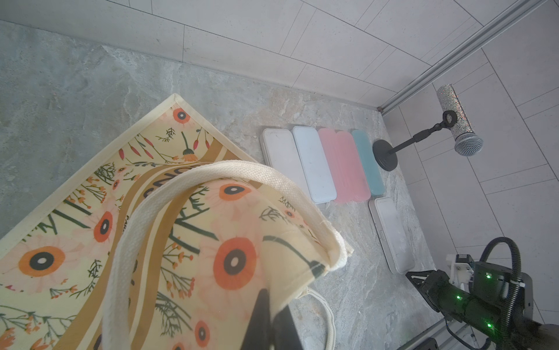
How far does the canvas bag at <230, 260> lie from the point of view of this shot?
Roughly 125 millimeters.
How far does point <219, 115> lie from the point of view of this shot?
Roughly 462 millimeters.
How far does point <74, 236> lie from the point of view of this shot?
Roughly 275 millimeters.
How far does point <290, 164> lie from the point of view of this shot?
Roughly 483 millimeters.
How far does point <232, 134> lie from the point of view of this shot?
Roughly 461 millimeters.
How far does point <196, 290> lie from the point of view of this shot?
Roughly 124 millimeters.
